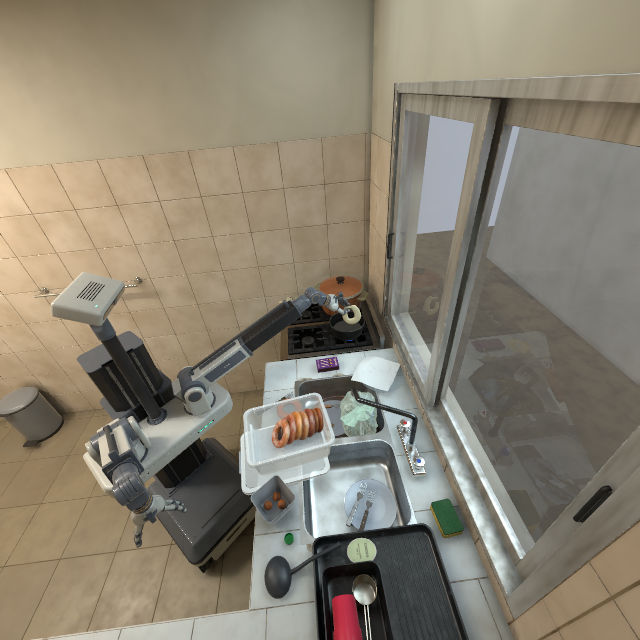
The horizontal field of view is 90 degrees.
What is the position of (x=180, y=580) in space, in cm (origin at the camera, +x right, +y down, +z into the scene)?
(-72.8, 136.0, 165.1)

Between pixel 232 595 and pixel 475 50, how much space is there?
2293 mm

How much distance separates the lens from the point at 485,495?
959 millimetres

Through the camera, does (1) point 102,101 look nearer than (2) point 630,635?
No

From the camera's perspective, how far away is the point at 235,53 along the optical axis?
138.6cm

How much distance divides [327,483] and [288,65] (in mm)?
1814

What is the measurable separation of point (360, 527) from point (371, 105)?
1828mm

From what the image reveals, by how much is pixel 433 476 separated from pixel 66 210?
2.18 metres

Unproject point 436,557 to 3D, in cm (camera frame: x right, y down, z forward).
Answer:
(33.9, 69.2, 92.2)

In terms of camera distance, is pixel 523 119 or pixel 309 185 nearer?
pixel 523 119

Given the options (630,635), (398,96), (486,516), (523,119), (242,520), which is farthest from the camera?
(242,520)

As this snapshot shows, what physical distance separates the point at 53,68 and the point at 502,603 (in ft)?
8.20

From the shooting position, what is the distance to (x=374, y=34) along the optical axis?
1379mm

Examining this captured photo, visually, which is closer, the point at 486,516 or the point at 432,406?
the point at 486,516

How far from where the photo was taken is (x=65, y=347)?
2.22 metres

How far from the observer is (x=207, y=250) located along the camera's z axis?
6.231ft

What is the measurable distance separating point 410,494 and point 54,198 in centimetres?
217.7

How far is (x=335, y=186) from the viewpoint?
174.9cm

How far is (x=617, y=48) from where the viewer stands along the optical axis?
1.287 ft

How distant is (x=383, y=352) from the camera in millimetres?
1640

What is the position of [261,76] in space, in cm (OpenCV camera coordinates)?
(-26.7, -110.9, 144.1)

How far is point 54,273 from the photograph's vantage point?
189.8 cm

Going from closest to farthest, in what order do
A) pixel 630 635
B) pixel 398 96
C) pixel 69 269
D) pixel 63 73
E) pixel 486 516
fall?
1. pixel 630 635
2. pixel 486 516
3. pixel 398 96
4. pixel 63 73
5. pixel 69 269
